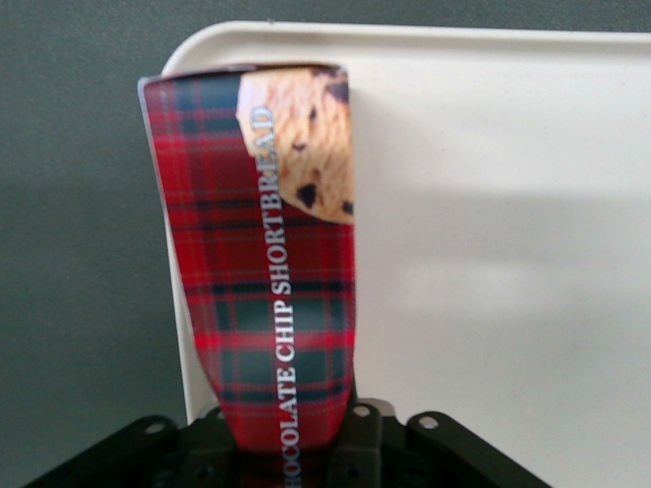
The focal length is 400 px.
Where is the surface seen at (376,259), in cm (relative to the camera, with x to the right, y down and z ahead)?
(2.2, 0.5, 17.9)

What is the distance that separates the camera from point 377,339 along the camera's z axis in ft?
0.63

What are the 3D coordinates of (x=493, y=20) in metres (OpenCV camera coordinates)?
(0.064, -0.089, 0.152)

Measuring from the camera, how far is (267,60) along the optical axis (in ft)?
0.49

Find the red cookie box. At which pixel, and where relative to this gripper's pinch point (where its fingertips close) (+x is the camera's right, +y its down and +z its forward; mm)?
(267, 275), offset (-1, -47, -82)

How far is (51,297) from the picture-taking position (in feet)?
0.62

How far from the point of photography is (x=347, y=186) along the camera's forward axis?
0.255 ft

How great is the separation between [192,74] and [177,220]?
2.8 centimetres

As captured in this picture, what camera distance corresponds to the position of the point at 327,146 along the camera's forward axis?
2.95 inches

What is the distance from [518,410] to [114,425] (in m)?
0.22

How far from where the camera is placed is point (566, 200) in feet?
0.56

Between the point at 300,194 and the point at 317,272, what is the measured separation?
1.7 centimetres

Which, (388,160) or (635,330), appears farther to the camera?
(635,330)

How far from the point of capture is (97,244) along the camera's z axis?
18.0 centimetres

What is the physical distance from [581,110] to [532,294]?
0.270 ft

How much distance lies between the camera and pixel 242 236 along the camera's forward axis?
0.259 ft

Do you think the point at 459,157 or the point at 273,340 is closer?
the point at 273,340
